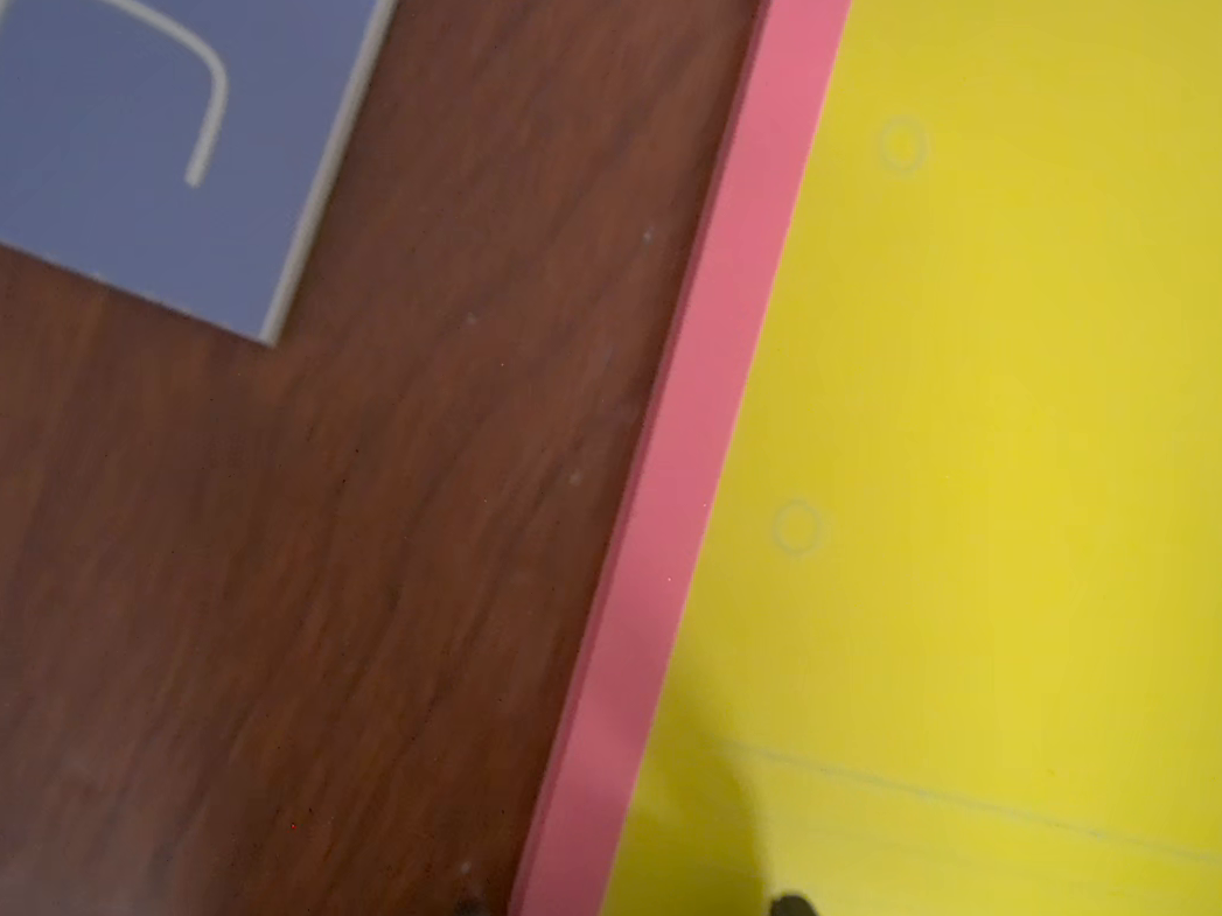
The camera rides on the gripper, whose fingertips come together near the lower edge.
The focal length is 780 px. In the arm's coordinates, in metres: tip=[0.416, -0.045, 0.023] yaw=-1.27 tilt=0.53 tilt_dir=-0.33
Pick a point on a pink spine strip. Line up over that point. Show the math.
Pink spine strip: pixel (702, 390)
Going straight down, the gripper lands at: (629, 885)
Offset right in the image ~ 0.009 m
Offset up in the image ~ 0.059 m
Image right, in the arm's axes = (cos(yaw), sin(yaw)) = (cos(-1.27), sin(-1.27)) = (0.296, -0.955)
Image up, in the arm's axes = (-sin(yaw), cos(yaw)) = (0.955, 0.296)
Move = offset right * image right + offset up * image up = 0.009 * (0.296, -0.955) + 0.059 * (0.955, 0.296) = (0.059, 0.009) m
Target = tip + move = (0.416, -0.045) + (0.059, 0.009) = (0.475, -0.036) m
Length of the move = sqrt(0.059**2 + 0.009**2) = 0.060 m
Lined up already (within 0.02 m)? 0.060 >= 0.02, so no
